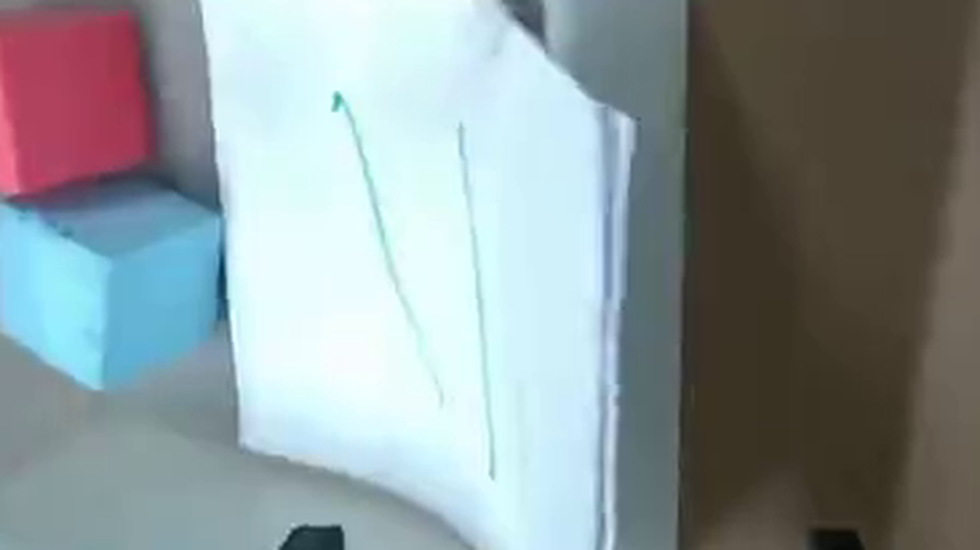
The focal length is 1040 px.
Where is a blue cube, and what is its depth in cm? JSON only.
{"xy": [110, 265], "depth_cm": 38.0}
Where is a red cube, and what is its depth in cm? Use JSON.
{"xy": [28, 100], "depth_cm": 38.1}
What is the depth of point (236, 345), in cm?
44.6
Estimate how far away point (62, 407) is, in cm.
48.0
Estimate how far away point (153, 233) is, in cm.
40.2
